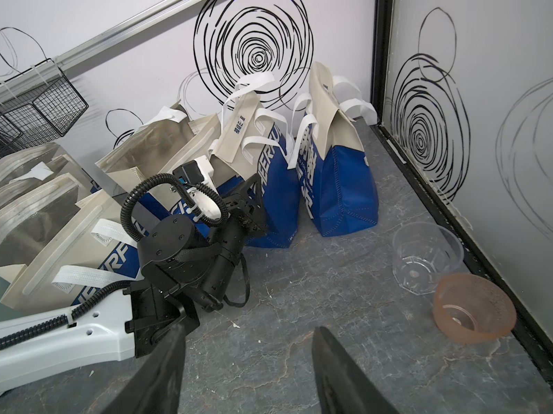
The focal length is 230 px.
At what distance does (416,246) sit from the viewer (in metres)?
0.432

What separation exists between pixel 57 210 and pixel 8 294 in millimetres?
173

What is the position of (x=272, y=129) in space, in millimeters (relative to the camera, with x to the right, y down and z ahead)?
(-11, -146, 467)

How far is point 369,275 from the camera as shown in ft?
1.484

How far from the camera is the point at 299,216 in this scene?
0.574 m

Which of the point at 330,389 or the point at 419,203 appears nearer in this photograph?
the point at 330,389

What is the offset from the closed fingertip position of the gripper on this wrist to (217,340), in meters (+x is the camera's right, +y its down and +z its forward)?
(-0.104, 0.190, 0.343)

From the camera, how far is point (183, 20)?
1.826 ft

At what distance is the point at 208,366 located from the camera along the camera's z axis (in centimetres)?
41.1

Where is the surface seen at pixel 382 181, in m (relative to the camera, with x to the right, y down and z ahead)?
(0.244, -0.056, 0.578)

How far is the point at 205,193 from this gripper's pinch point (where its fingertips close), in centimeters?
22.2

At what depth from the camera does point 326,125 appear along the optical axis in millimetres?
359

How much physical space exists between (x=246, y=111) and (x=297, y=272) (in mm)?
309

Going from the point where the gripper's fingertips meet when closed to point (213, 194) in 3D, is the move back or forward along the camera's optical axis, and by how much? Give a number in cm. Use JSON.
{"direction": "forward", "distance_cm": 19.8}

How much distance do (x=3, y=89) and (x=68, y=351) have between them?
0.776m

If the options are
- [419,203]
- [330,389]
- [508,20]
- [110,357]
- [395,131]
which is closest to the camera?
[330,389]

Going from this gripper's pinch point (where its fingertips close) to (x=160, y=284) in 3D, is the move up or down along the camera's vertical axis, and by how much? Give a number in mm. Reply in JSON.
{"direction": "down", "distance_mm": 30}

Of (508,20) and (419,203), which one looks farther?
(419,203)

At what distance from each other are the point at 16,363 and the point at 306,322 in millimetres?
383

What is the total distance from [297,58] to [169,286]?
0.644 meters

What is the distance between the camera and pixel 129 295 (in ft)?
0.864

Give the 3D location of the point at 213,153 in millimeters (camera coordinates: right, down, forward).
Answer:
(-96, -74, 337)

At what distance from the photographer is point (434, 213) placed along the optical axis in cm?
52.0

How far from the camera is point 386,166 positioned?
60.6 centimetres

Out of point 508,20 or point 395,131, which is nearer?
point 508,20

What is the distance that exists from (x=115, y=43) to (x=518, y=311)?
37.13 inches

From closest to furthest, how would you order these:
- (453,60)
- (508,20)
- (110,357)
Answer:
(110,357)
(508,20)
(453,60)
